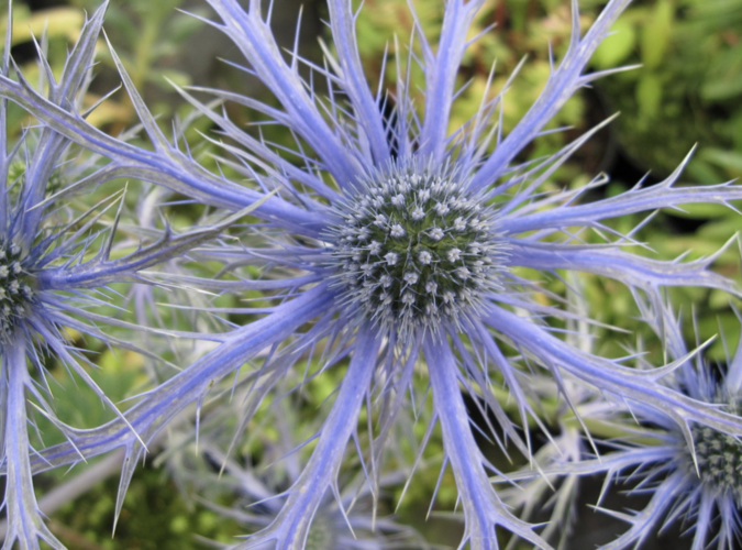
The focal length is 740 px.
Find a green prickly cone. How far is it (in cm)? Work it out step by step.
Location: (414, 249)
Edge pixels: (333, 240), (502, 257)
Apparent span = √((502 - 333)² + (257 - 240)²) = 170 px
Real span ≈ 2.0 cm
Distance = focal length × real span / apparent span = 740 × 2.0 / 170 = 8.7 cm
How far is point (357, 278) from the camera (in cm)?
8.6
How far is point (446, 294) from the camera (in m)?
0.085
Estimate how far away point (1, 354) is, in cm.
8.4
